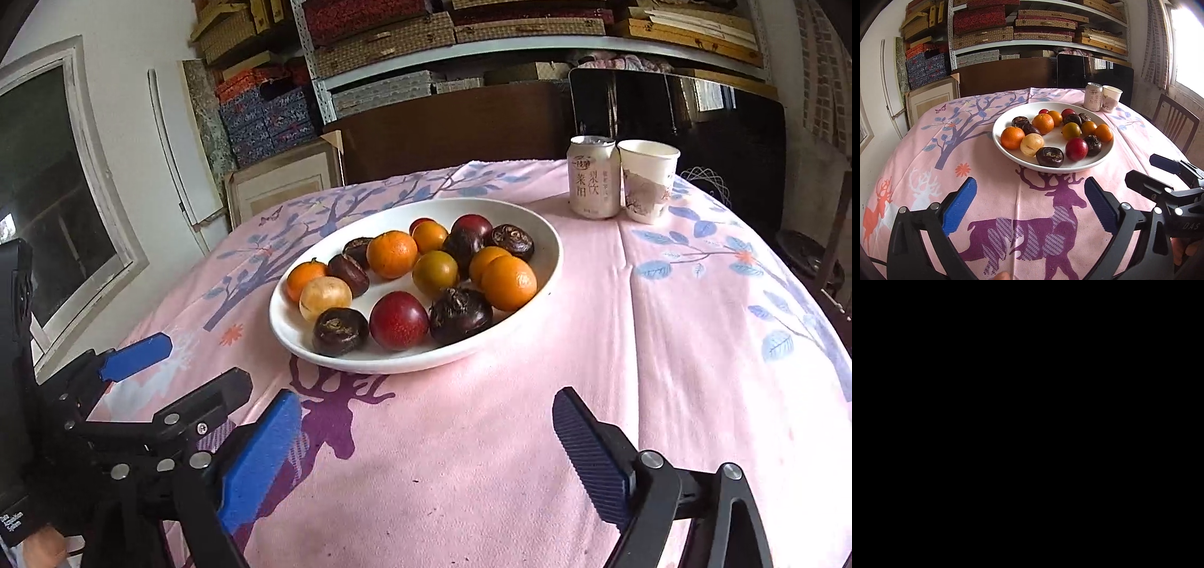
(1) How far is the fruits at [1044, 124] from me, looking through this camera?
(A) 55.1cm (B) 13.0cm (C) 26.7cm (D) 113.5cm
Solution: (C)
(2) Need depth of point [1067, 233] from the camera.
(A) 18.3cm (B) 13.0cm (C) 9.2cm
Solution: (B)
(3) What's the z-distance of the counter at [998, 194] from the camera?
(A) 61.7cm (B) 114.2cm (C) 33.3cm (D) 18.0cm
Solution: (D)
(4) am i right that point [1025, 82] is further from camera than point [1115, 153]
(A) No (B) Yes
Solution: (B)
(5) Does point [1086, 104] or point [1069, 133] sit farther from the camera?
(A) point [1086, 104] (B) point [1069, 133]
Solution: (A)
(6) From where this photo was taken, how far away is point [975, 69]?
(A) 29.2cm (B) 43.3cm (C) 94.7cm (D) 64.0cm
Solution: (C)
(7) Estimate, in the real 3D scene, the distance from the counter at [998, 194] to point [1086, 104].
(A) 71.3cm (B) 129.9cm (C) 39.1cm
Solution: (C)
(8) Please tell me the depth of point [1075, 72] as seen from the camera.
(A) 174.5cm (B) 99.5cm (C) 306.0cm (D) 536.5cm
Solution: (B)
